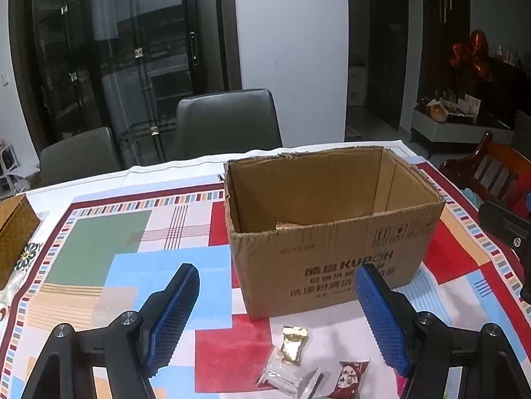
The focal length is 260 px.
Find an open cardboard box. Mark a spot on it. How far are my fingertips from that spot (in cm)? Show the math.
Where the fingertips would meet: at (276, 266), depth ≈ 13.1 cm
Open cardboard box: at (334, 254), depth ≈ 24.3 cm
Forward = object depth - fingertip depth = 24.3 - 13.1 = 11.2 cm
Right of the fingertips ≈ 5.7 cm
Down from the fingertips ≈ 1.9 cm
Distance = sqrt(forward^2 + right^2 + down^2) = sqrt(11.2^2 + 5.7^2 + 1.9^2) = 12.7 cm
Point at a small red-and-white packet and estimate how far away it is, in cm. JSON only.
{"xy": [347, 374], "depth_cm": 22.1}
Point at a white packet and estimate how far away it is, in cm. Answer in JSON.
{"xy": [289, 375], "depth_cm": 22.0}
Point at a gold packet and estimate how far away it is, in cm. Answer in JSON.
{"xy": [293, 345], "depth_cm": 26.4}
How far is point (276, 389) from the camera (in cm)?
22.8
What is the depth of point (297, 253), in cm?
23.3
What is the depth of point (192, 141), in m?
0.898
